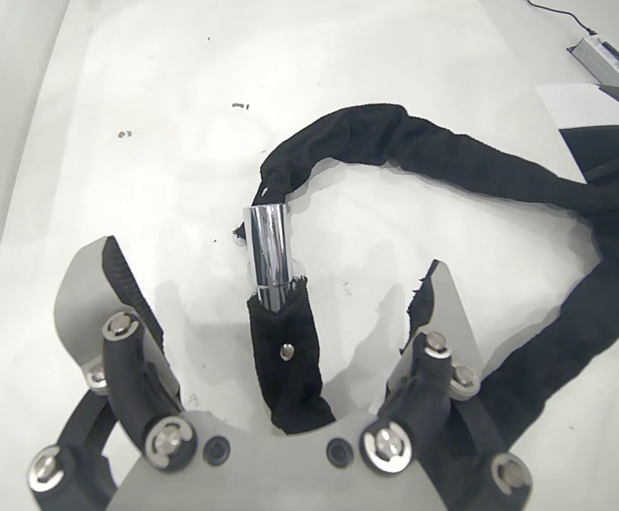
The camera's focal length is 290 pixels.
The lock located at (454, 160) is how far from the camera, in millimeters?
I'd say 160 millimeters.
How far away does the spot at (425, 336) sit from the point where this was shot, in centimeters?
Maybe 9.0 centimeters.
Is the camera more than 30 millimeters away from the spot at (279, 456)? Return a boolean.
true
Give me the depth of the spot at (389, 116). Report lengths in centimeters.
Somewhere near 15.9 centimeters.
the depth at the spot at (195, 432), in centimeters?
6.0 centimeters.
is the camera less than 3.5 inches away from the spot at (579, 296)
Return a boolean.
false
